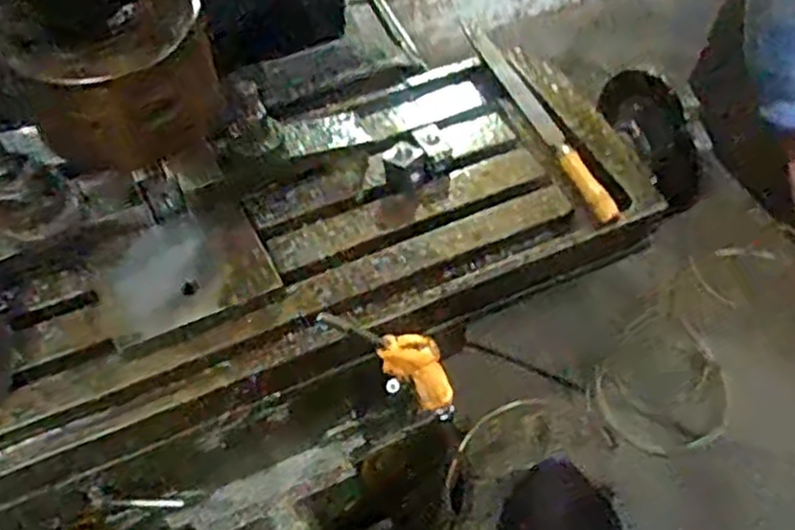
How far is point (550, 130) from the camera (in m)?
0.665
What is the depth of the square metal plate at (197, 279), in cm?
56.7
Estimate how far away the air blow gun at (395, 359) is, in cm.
59.8
